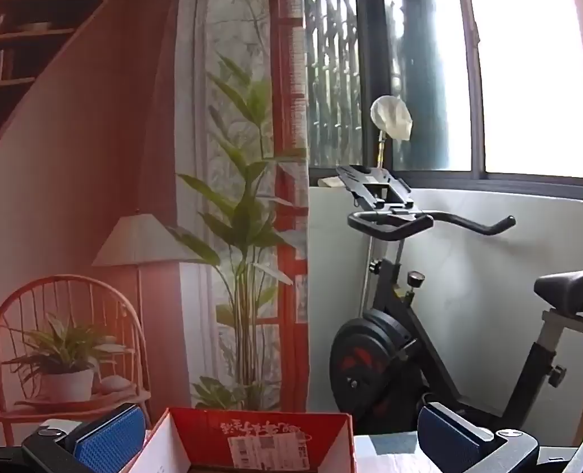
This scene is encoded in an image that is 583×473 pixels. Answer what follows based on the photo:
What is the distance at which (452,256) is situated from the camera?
4.763 feet

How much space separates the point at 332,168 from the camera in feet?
5.984

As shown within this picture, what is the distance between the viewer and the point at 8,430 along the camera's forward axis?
84.9 centimetres

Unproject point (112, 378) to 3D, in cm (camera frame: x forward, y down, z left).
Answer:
(99.9, 36.2, 47.8)

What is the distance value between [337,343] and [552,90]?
4.081 feet

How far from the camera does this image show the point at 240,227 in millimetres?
1151

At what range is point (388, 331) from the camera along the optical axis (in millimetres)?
1334

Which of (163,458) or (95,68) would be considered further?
(95,68)

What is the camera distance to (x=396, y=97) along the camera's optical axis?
1724mm

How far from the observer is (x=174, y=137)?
1045 mm

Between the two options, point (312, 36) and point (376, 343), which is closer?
point (376, 343)

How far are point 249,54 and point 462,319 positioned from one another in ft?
3.702

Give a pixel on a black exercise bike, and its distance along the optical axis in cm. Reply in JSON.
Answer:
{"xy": [419, 342], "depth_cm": 122.5}

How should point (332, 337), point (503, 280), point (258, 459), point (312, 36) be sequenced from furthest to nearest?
point (312, 36) → point (332, 337) → point (503, 280) → point (258, 459)

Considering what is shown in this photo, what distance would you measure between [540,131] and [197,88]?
1122 millimetres

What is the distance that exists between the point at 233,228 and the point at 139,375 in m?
0.476

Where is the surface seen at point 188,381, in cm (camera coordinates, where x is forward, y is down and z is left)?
(110.6, 40.2, 29.0)

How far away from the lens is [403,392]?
1.272 metres
